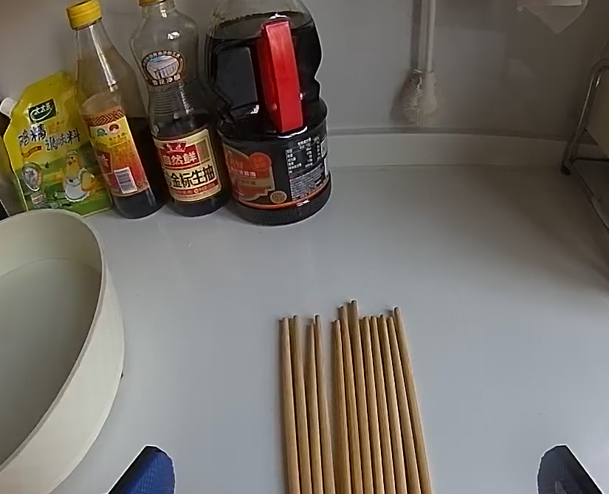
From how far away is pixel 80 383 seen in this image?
0.26 m

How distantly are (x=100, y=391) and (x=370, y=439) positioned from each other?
190mm

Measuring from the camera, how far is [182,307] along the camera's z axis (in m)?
0.38

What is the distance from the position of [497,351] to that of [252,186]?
25.4cm

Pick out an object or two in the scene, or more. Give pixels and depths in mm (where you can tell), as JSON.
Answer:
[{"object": "chopsticks", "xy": [362, 475], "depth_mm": 256}, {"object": "basin", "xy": [88, 305]}]

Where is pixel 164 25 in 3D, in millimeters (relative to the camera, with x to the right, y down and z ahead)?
(-122, -194, 344)

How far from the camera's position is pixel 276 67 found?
13.08 inches

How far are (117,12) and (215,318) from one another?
1.065ft

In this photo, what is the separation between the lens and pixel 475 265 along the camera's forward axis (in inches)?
14.98

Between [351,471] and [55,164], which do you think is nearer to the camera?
[351,471]

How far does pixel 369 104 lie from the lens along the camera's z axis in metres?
0.47

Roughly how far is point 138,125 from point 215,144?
8.2cm

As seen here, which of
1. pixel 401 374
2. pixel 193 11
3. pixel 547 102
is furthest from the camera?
pixel 547 102

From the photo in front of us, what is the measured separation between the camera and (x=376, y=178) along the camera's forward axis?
0.49 meters

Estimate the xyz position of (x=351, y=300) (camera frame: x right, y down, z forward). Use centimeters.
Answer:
(3.8, 4.3, 36.4)

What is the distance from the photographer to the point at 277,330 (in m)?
0.35

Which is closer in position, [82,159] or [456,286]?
[456,286]

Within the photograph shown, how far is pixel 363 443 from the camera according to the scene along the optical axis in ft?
0.89
